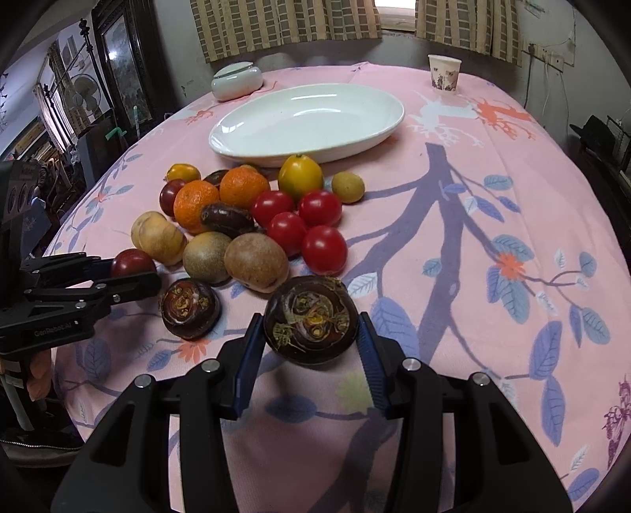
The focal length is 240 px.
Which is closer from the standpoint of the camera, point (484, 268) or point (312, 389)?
point (312, 389)

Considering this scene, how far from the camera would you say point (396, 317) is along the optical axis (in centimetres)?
13.4

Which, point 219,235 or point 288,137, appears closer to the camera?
point 219,235

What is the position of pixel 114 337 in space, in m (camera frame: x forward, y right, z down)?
(0.145, -0.166, 0.067)

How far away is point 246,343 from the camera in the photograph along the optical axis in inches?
3.54

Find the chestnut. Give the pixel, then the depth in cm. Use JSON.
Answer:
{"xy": [310, 321], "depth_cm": 10.5}

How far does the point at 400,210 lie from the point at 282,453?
188 millimetres

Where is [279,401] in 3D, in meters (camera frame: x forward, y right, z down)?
(0.114, -0.018, 0.077)

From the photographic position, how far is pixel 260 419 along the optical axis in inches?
4.23

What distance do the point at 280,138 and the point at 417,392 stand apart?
0.999 feet

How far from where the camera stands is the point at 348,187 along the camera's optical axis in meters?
0.186

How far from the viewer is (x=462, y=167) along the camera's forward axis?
0.688 ft

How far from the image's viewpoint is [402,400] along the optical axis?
0.206 ft

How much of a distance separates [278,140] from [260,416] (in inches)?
11.47

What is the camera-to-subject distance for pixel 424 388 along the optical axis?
6.2 centimetres

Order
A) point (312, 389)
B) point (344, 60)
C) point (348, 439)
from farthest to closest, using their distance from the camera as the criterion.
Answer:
point (344, 60)
point (312, 389)
point (348, 439)

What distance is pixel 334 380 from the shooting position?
118mm

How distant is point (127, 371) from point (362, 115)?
39.1cm
